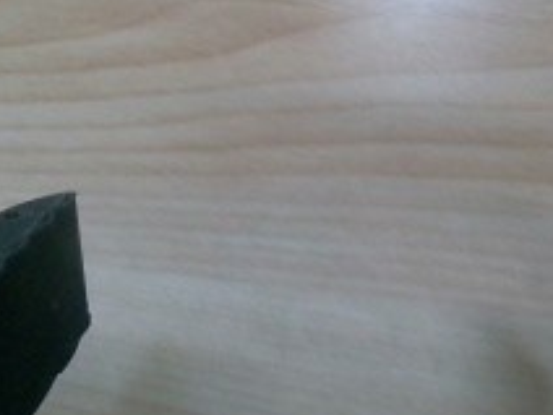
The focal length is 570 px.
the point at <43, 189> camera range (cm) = 14.0
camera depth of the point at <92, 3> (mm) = 170
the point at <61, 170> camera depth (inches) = 5.6
